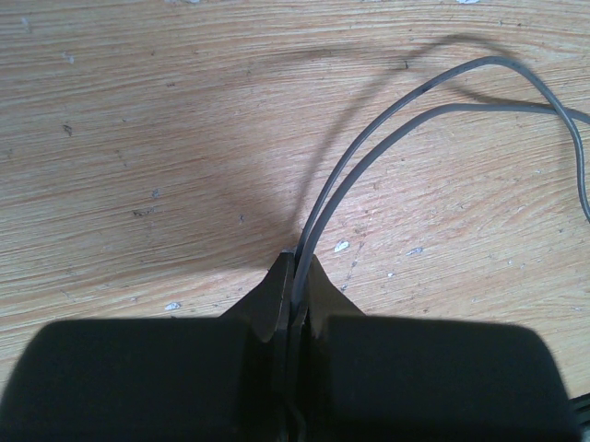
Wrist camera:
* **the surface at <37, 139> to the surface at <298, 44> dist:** 8.5 cm
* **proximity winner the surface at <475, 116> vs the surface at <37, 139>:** the surface at <37, 139>
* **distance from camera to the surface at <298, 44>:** 11.5 cm
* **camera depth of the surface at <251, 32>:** 11.0 cm
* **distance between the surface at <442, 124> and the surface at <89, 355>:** 14.4 cm
